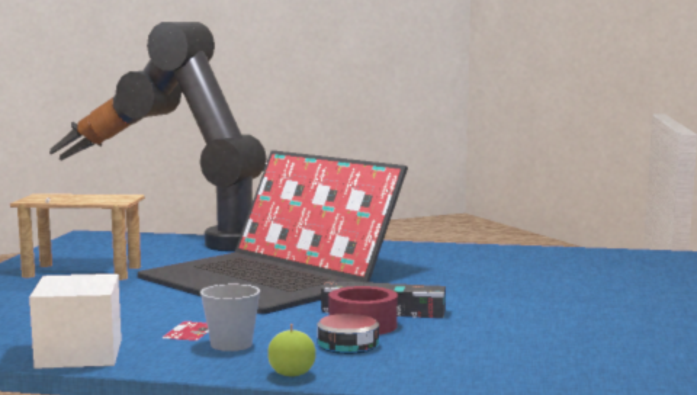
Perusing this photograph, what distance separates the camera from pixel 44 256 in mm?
1891

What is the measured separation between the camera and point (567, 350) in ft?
4.609

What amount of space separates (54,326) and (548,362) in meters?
0.647

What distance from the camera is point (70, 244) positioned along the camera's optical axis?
2.098 m

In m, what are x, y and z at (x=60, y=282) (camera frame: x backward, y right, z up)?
(-1.371, -0.393, -0.115)

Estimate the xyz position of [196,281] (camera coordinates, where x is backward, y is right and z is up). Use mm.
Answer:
(-1739, -260, -143)

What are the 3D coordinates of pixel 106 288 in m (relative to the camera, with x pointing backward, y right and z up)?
(-1.340, -0.321, -0.120)

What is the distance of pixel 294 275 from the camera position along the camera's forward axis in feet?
5.835

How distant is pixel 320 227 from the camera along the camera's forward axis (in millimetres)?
1846

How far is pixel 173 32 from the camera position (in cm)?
201.3

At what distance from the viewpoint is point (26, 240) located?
1.798 metres

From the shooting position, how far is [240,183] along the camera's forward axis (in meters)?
2.036

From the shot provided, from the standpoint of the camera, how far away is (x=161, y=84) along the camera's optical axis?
2.080 metres

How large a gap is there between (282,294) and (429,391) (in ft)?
1.533
